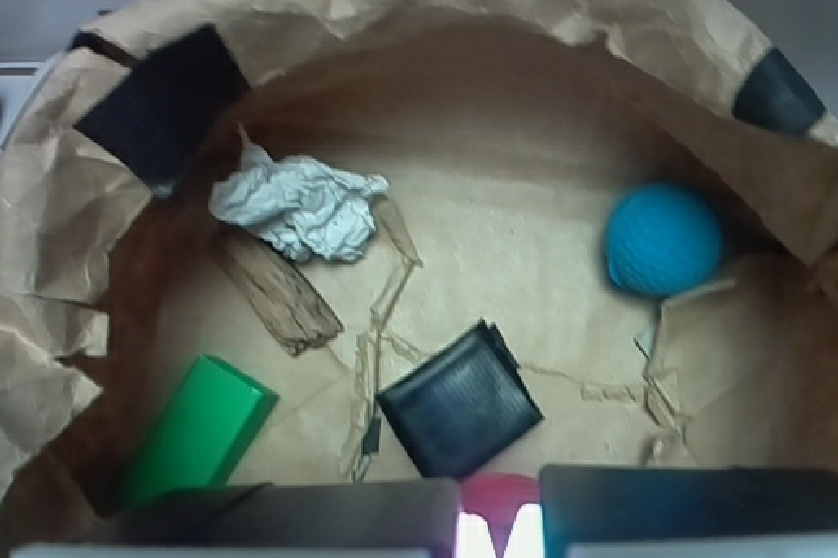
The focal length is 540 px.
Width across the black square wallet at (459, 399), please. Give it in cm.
It's about 5 cm across.
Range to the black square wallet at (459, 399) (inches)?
Its depth is about 7 in.
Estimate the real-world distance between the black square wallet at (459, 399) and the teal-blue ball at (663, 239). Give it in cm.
Looks like 9 cm.
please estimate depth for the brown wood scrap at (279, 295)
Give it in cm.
I'd say 19 cm.
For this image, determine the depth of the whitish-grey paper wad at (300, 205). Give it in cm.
Around 18 cm.
